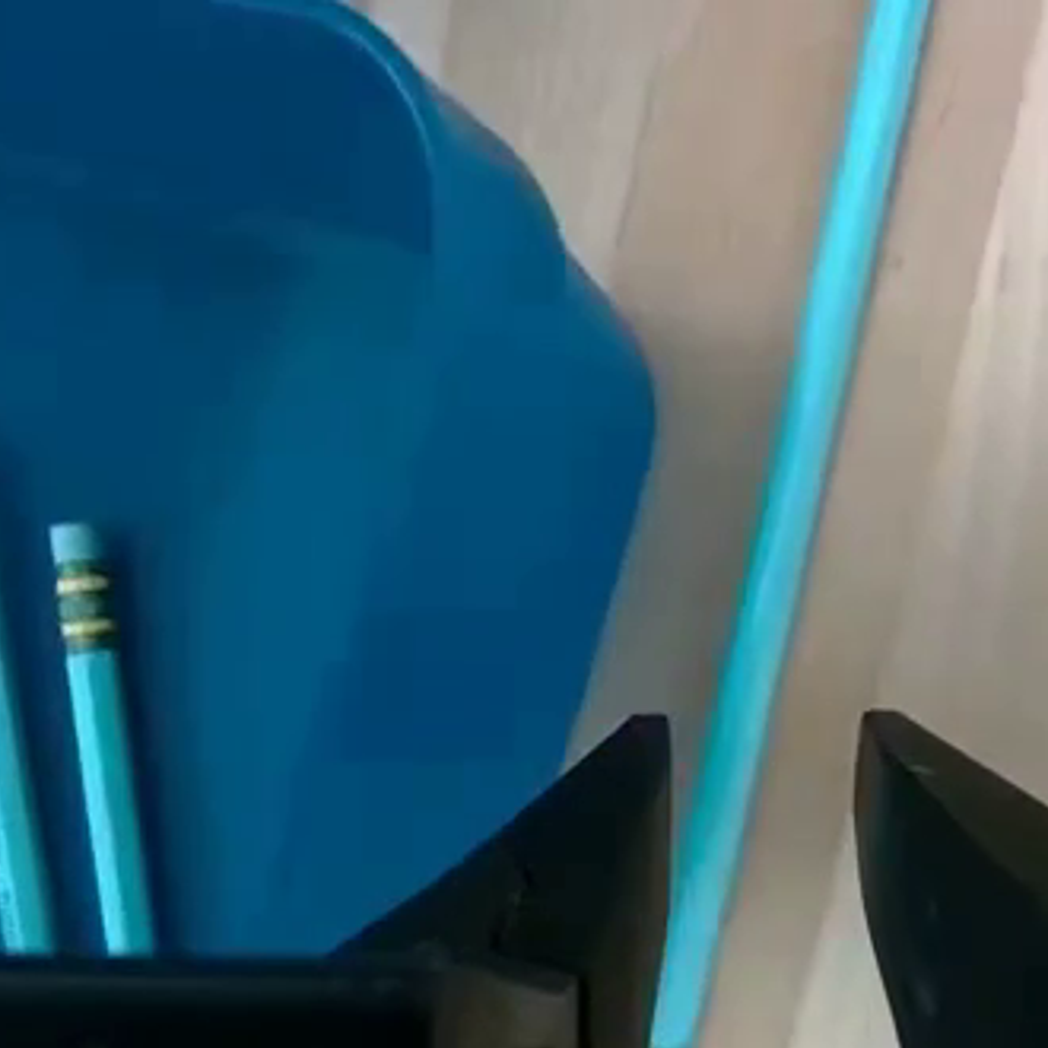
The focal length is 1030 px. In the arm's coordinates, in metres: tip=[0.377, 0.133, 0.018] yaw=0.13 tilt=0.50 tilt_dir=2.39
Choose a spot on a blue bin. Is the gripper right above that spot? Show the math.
Blue bin: at (147, 223)
Where the gripper would land: (814, 737)
Error right in the image ≈ -0.105 m
Error up in the image ≈ 0.077 m
Image right, in the arm's axes = (cos(yaw), sin(yaw)) = (cos(0.13), sin(0.13)) = (0.992, 0.130)
Image up, in the arm's axes = (-sin(yaw), cos(yaw)) = (-0.130, 0.992)
Move = error right · image right + error up · image up = -0.105 · (0.992, 0.130) + 0.077 · (-0.130, 0.992) = (-0.114, 0.063) m
Goal = tip + move = (0.377, 0.133) + (-0.114, 0.063) = (0.263, 0.196) m
Distance to move = √((-0.114)² + 0.063²) = 0.130 m
Lined up (within 0.02 m)? 0.130 ≥ 0.02, so no
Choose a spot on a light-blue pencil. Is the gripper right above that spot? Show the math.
Light-blue pencil: at (77, 544)
Where the gripper would land: (814, 737)
Error right in the image ≈ -0.114 m
Error up in the image ≈ 0.027 m
Image right, in the arm's axes = (cos(yaw), sin(yaw)) = (cos(0.13), sin(0.13)) = (0.992, 0.130)
Image up, in the arm's axes = (-sin(yaw), cos(yaw)) = (-0.130, 0.992)
Move = error right · image right + error up · image up = -0.114 · (0.992, 0.130) + 0.027 · (-0.130, 0.992) = (-0.117, 0.012) m
Goal = tip + move = (0.377, 0.133) + (-0.117, 0.012) = (0.260, 0.145) m
Distance to move = √((-0.117)² + 0.012²) = 0.118 m
Lined up (within 0.02 m)? 0.118 ≥ 0.02, so no
